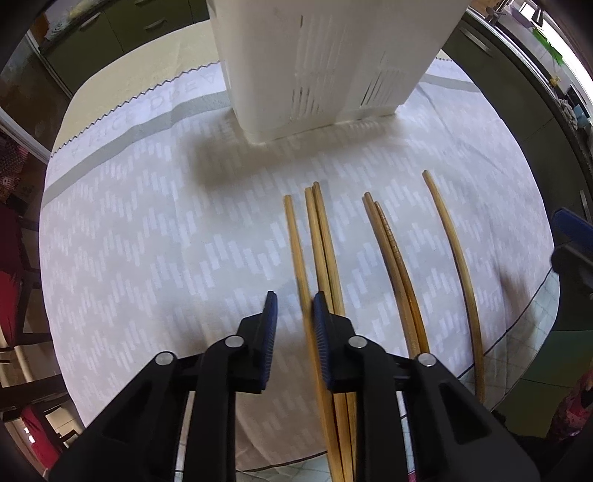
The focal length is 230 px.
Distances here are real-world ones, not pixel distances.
The distance from the spot at pixel (315, 218) to the spot at pixel (427, 262) is nine centimetres.
The range from the camera to the spot at pixel (315, 218) is fourteen centimetres.
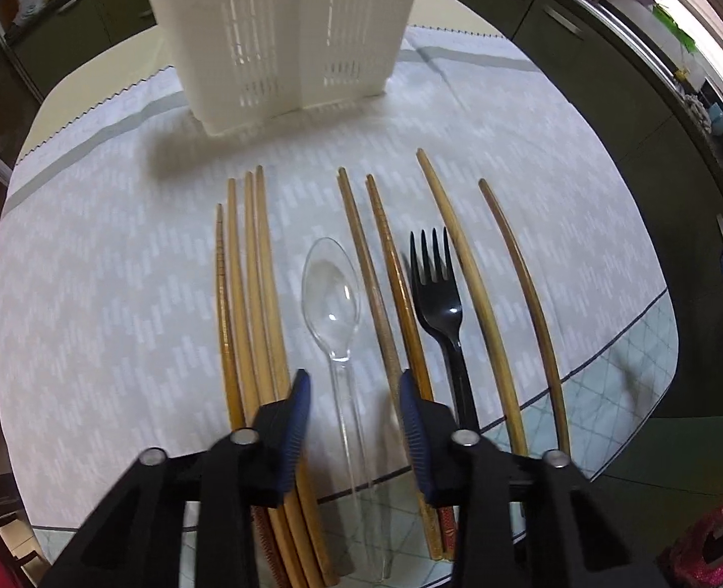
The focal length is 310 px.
The distance from the spot at pixel (297, 64) to the spot at pixel (235, 415) is nineteen centimetres.
The range from the camera to the spot at pixel (200, 259) is fifteen centimetres.
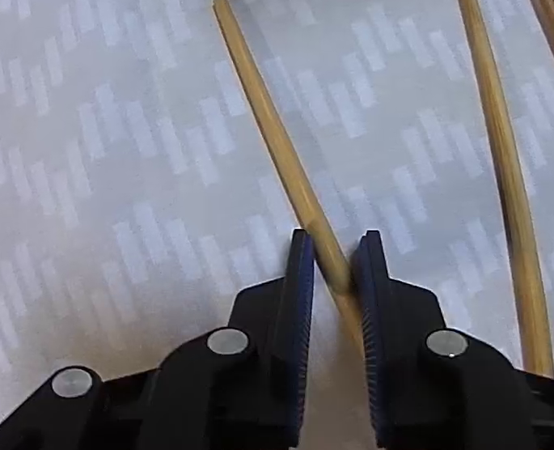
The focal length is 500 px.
The distance from the spot at pixel (27, 339) to the spot at pixel (120, 108) is seven centimetres.
The range from the camera to the spot at pixel (516, 392) is seven centimetres.
